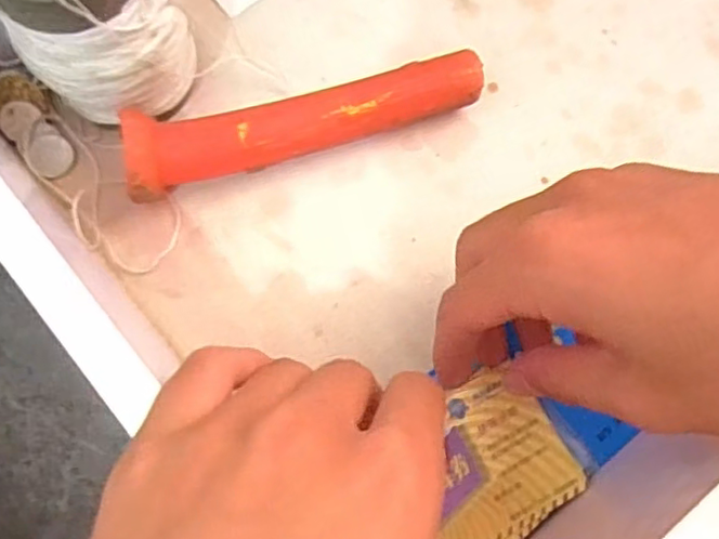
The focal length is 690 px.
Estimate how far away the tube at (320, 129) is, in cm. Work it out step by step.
Edges: (123, 156), (479, 94)
Real span ≈ 14.9 cm
Span in the image = √((479 - 123)² + (156 - 94)²) = 361 px
Depth = focal length · real span / span in the image = 690 · 14.9 / 361 = 28.5 cm
